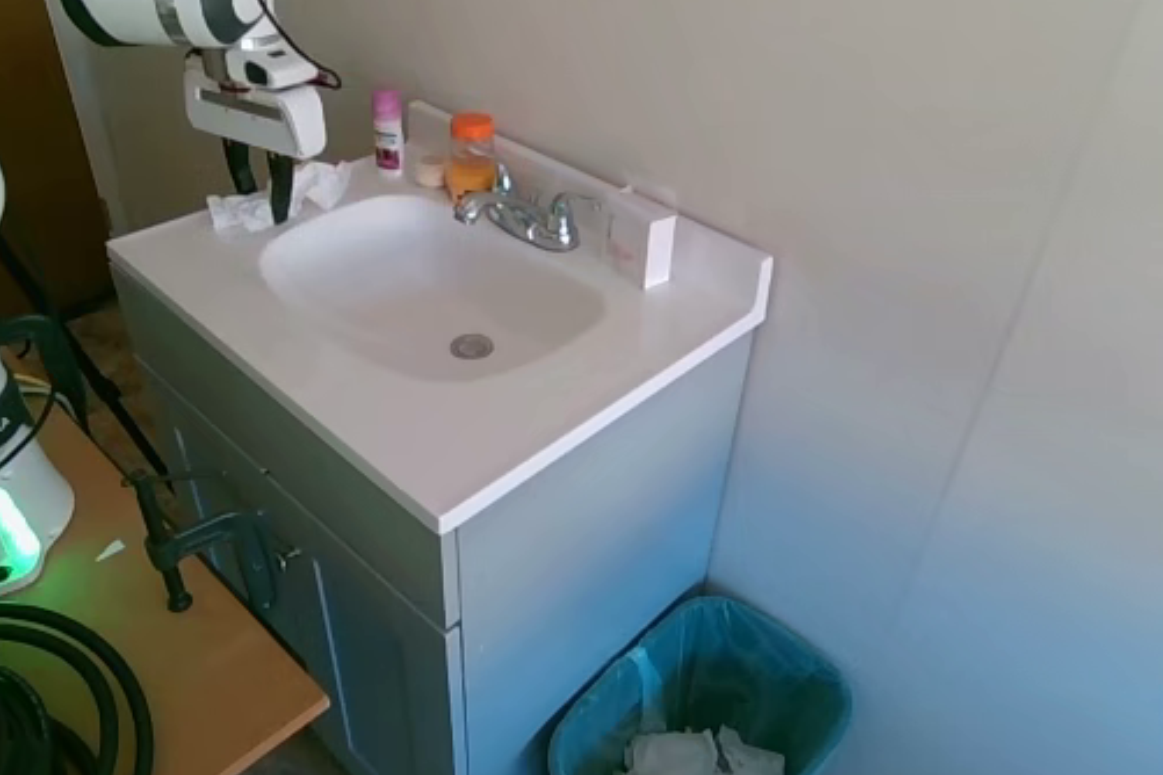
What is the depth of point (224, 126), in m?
1.062
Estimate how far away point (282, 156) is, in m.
1.045
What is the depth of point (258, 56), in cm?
97.6
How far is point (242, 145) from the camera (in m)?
1.087
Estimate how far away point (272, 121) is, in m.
1.010
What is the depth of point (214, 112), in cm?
106.1
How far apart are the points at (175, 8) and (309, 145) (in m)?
0.197
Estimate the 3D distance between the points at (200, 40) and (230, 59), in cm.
8.2
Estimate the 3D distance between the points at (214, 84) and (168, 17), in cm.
17.2
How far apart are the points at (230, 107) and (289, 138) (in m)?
0.096
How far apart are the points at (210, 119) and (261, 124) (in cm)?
9.3
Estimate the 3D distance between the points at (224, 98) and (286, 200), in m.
0.133
